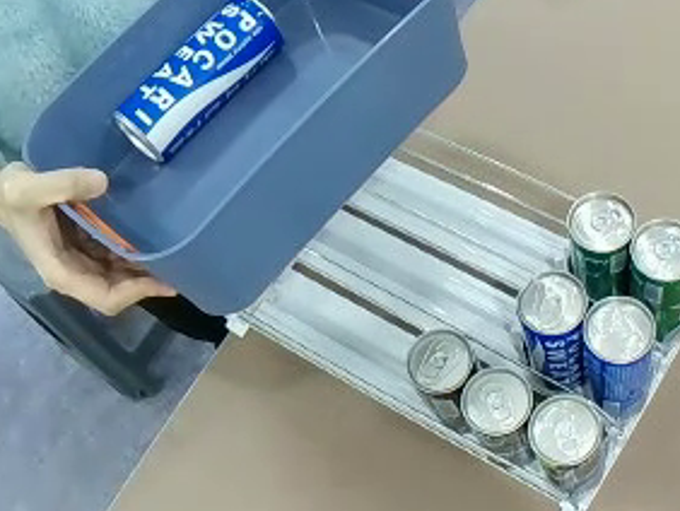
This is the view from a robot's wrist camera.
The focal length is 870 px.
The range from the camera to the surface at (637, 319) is 58.3 cm.
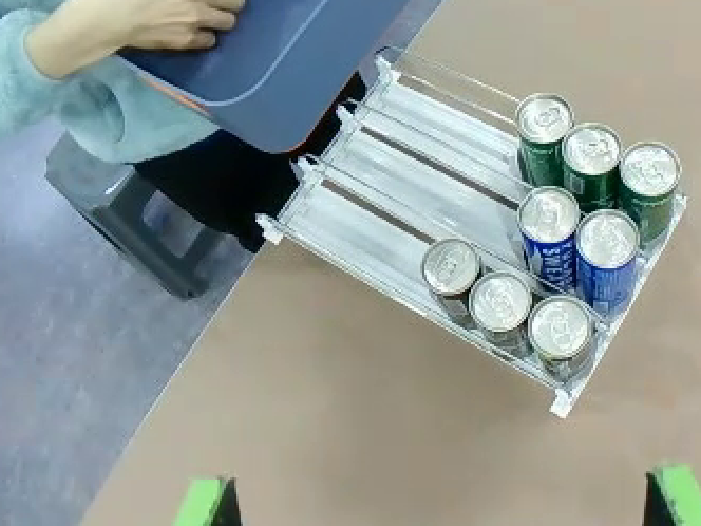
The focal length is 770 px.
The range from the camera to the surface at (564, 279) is 66.7 cm.
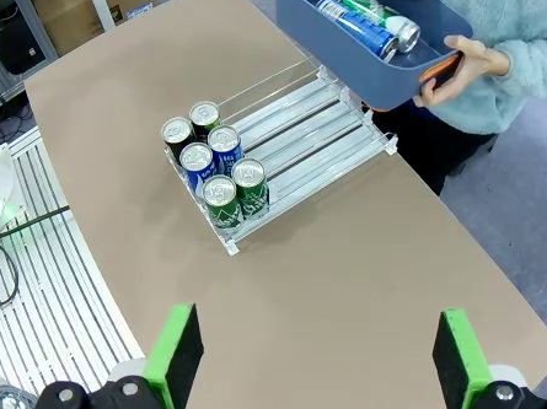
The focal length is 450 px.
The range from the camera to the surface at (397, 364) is 67.0 cm.
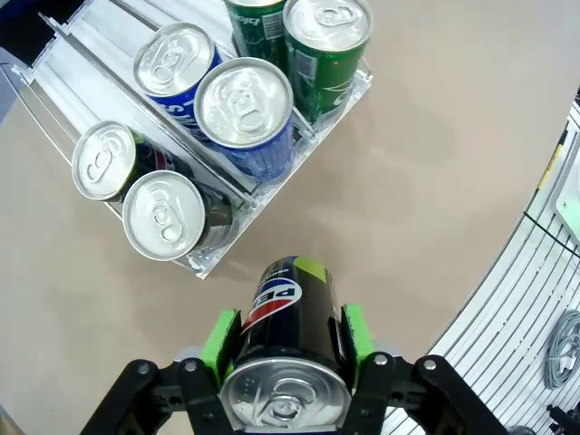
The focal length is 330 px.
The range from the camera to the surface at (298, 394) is 10.1 cm.
